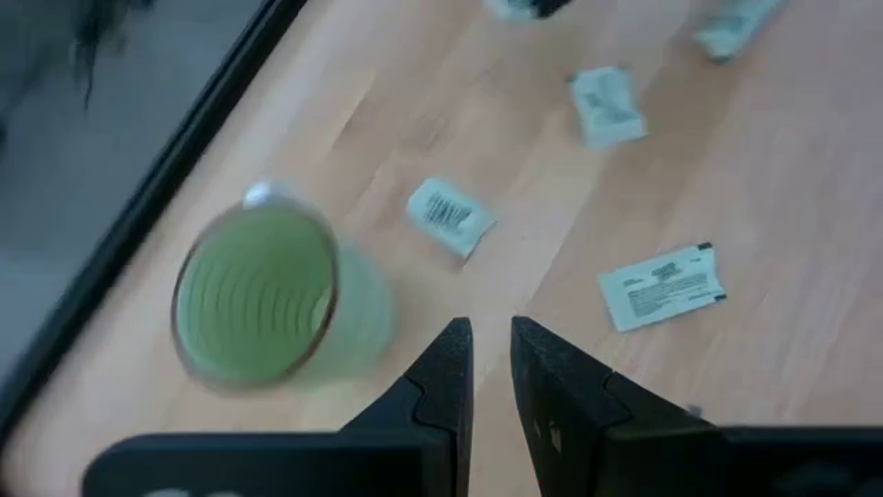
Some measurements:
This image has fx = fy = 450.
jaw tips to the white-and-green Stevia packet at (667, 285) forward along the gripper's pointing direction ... 5.0 inches.
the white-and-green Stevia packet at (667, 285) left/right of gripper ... Right.
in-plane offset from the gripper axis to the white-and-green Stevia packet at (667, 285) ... 4.4 inches to the right, then 1.7 inches down.
